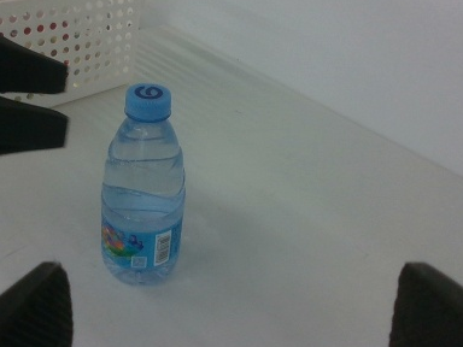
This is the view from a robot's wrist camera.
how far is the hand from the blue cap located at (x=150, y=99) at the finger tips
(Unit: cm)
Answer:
around 25.4 centimeters
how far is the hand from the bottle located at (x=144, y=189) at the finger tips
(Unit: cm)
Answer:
around 26.9 centimeters
